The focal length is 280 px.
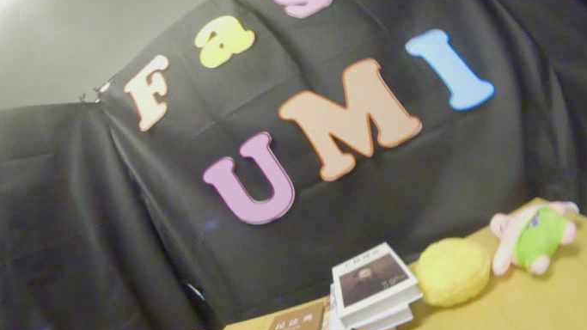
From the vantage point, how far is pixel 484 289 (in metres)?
0.436

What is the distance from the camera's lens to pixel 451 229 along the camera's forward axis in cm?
80.3

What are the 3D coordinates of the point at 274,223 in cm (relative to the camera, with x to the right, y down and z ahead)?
(-6.8, 24.3, 99.9)

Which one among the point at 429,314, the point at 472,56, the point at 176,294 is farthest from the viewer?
the point at 176,294

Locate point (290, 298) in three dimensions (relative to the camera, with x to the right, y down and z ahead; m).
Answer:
(-0.009, 0.575, 0.954)

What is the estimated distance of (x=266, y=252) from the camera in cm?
100.0

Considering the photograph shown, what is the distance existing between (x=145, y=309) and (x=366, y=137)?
1.022 m

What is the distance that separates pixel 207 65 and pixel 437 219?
41.16 inches

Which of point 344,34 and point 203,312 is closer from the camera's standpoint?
point 344,34

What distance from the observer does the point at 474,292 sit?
1.358ft

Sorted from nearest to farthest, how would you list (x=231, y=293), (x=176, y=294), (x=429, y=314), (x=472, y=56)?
1. (x=429, y=314)
2. (x=472, y=56)
3. (x=176, y=294)
4. (x=231, y=293)

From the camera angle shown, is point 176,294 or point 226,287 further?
point 226,287

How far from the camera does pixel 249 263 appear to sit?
3.310 ft

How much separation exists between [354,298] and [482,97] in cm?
80.1

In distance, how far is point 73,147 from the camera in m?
0.964

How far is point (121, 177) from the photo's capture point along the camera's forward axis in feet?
3.463

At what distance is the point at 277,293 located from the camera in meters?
0.982

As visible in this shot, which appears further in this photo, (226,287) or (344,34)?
(226,287)

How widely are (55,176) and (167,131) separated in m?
0.514

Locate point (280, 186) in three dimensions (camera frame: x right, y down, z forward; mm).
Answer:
(-45, 87, 987)

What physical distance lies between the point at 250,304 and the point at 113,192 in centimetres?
79.2

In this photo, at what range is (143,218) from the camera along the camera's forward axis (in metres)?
1.020

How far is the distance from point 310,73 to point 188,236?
852 millimetres
